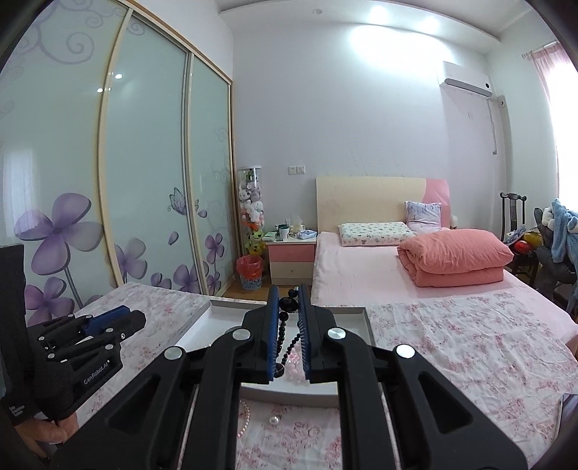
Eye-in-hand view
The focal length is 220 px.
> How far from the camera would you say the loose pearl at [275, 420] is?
Approximately 0.20 metres.
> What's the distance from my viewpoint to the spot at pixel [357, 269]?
Approximately 1.36 metres.
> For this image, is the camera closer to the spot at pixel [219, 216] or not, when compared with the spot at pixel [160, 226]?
Nope.
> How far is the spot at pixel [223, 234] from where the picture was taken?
Approximately 2.12 metres.
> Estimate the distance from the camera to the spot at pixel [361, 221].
Approximately 2.16 metres.
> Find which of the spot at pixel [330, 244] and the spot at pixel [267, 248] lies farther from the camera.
The spot at pixel [267, 248].
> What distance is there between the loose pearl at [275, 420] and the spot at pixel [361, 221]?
Approximately 2.13 metres.
